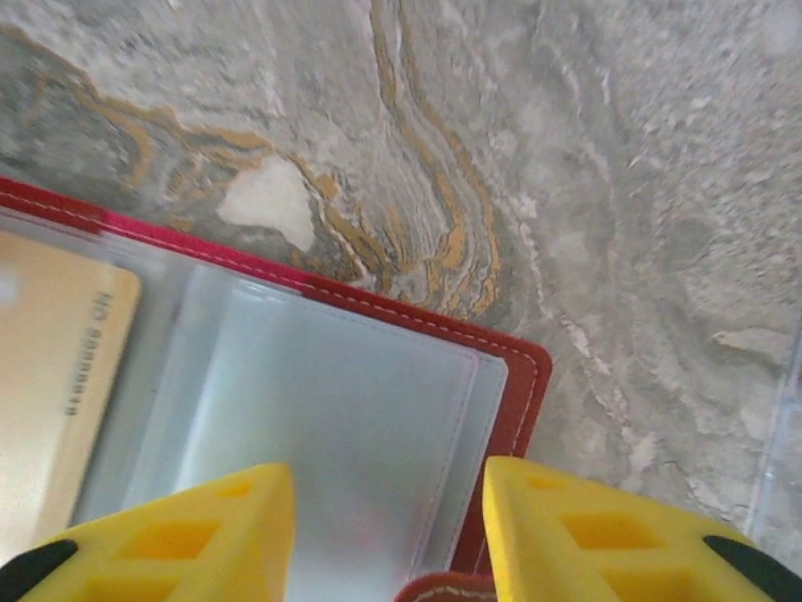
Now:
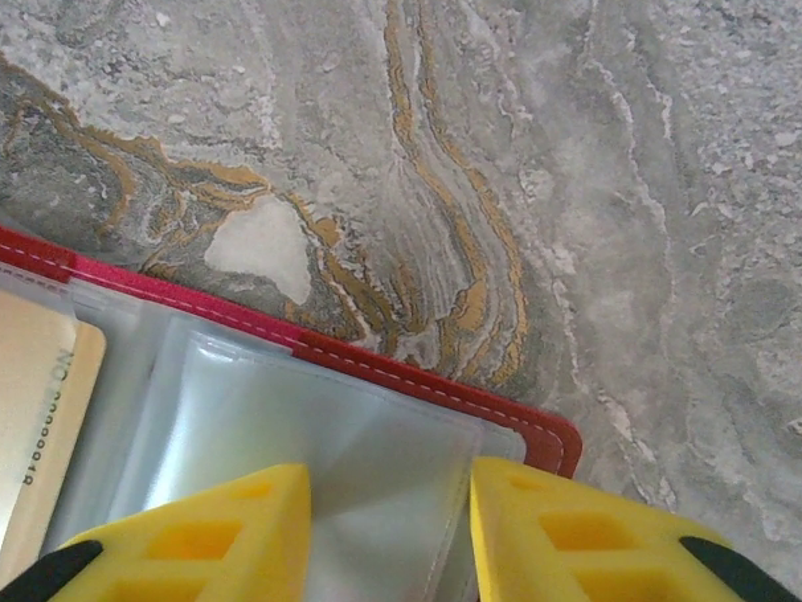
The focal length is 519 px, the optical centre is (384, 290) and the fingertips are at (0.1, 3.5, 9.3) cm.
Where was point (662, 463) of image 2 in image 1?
[615, 375]
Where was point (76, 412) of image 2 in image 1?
[115, 347]
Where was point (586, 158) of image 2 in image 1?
[543, 120]
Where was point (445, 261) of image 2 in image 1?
[429, 209]
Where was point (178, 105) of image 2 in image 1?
[189, 78]
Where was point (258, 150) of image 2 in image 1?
[264, 117]
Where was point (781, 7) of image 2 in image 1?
out of view
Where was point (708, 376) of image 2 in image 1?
[648, 300]
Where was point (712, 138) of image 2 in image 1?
[642, 103]
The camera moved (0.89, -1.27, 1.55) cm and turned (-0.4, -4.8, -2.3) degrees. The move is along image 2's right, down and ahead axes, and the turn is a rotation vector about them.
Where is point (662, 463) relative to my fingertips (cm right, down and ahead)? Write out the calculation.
Match in image 1: (615, 375)
Lens distortion: small
Corrected for the turn = (615, 375) rotated by (0.4, 4.8, 2.3) degrees = (665, 385)
Disparity in y = 385 - 463 = -78 px
Pixels from centre = 385 - 290 = 95 px
Depth = (focal length * move down - pixels from centre * move ahead) / disparity = (519 * (-1.27) - 95 * 1.55) / (-78) = (-659.13 - 147.25) / (-78) = -806.38 / (-78) = 10.3 cm
Right of the camera = (x - centre x) * depth / focal length = (662 - 384) * 10.3 / 519 = 5.5 cm
Down from the camera = (y - centre y) * depth / focal length = (463 - 290) * 10.3 / 519 = 3.4 cm
Offset = (right, down, depth) - fingertips = (5.5, 3.4, 10.3) - (0.1, 3.5, 9.3) = (5.4, -0.1, 1.0) cm
Would the fingertips close on that exact spot? no
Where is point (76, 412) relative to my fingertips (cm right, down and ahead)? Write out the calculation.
Match in image 1: (115, 347)
Lens distortion: small
Corrected for the turn = (115, 347) rotated by (0.4, 4.8, 2.3) degrees = (166, 332)
Disparity in x = 166 - 76 = 90 px
Pixels from centre = 166 - 384 = -218 px
Depth = (focal length * move right - pixels from centre * move ahead) / disparity = (519 * 0.89 - (-218) * 1.55) / 90 = (461.91 - (-337.9)) / 90 = 799.81 / 90 = 8.9 cm
Right of the camera = (x - centre x) * depth / focal length = (76 - 384) * 8.9 / 519 = -5.3 cm
Down from the camera = (y - centre y) * depth / focal length = (412 - 290) * 8.9 / 519 = 2.1 cm
Offset = (right, down, depth) - fingertips = (-5.3, 2.1, 8.9) - (0.1, 3.5, 9.3) = (-5.4, -1.4, -0.4) cm
Would the fingertips close on that exact spot? no
